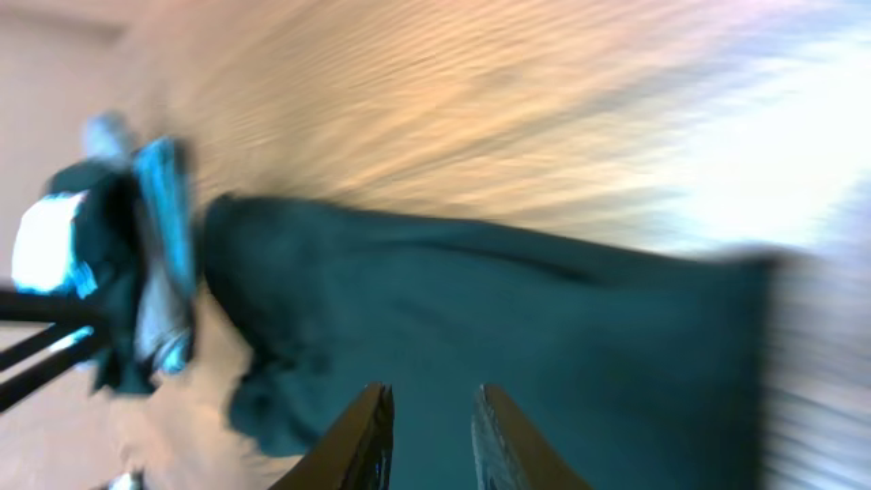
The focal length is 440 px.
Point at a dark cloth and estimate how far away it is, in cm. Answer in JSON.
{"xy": [106, 247], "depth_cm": 46.9}
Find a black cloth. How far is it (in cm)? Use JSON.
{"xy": [430, 305], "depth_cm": 22.9}
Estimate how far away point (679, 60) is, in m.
0.153
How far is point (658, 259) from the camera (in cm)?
16.1
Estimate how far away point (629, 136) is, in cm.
16.6
